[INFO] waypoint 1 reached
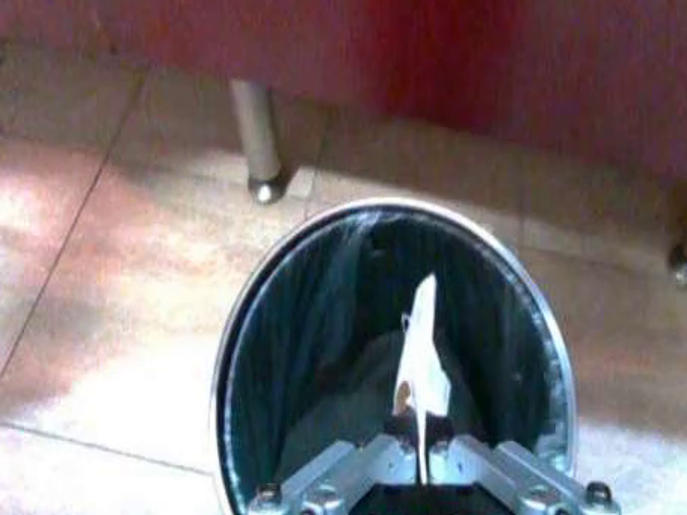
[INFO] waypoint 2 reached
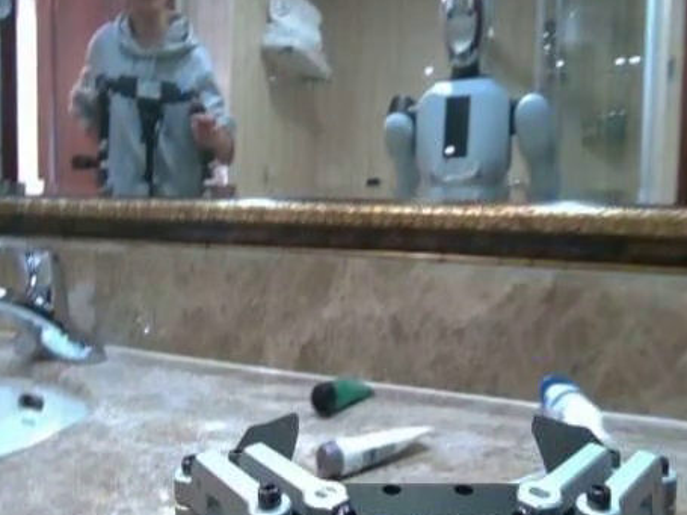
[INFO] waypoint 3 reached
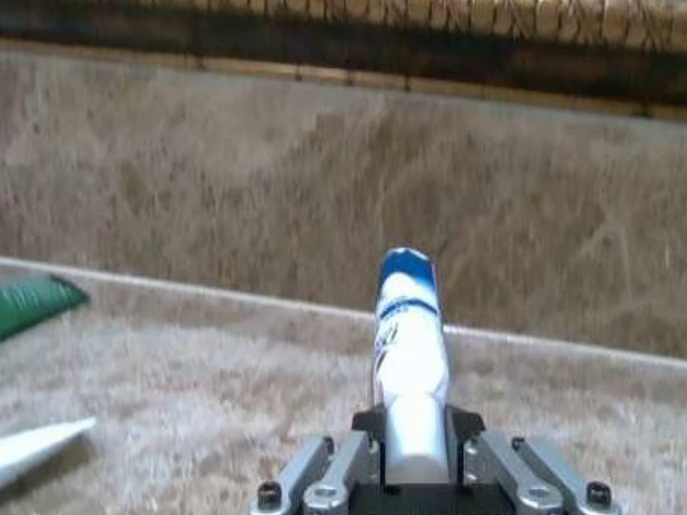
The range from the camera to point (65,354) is 317 millimeters.
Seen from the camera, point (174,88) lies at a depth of 363 millimeters.
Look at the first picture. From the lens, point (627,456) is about 574 millimeters away.
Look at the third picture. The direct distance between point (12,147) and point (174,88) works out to 141 millimeters.
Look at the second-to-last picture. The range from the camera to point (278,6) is 2641 millimeters.
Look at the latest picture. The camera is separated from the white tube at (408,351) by 231 millimeters.
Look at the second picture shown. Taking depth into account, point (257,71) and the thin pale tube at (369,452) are 2377 millimeters apart.
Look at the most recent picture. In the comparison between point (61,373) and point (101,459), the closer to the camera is point (101,459).
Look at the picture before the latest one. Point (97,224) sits 816 millimeters from the camera.
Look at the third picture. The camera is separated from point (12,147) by 402 millimeters.
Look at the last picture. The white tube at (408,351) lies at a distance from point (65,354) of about 217 millimeters.
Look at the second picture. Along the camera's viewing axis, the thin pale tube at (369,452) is 413 millimeters out.
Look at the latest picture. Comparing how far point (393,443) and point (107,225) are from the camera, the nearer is point (393,443).
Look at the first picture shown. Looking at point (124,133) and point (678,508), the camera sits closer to point (678,508).
